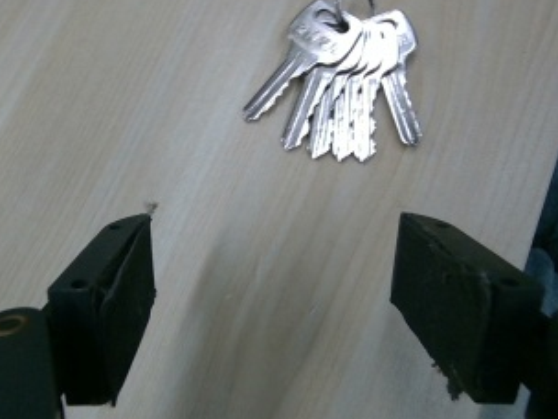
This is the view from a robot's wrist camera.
What depth would a depth sensor at the camera report for the spot at pixel x=65, y=101, in cm? 13.8 centimetres.
Checking: how far is the spot at pixel x=72, y=85 from the spot at pixel x=296, y=11, in cm? 8.8 centimetres.
Find the distance between the spot at pixel x=285, y=131 and the spot at pixel x=65, y=101. (Unit: cm) 8.0 centimetres.
Distance between the spot at pixel x=147, y=210 and the spot at pixel x=226, y=318 please
(Unit: cm) 4.4 centimetres.
What's the camera depth reading for the spot at pixel x=147, y=210, in cm? 12.9 centimetres.
What's the distance to the spot at pixel x=296, y=11 from the camera position, in cm? 15.1 centimetres.
What's the range from the camera to the spot at pixel x=226, y=318, in cm? 12.1 centimetres.
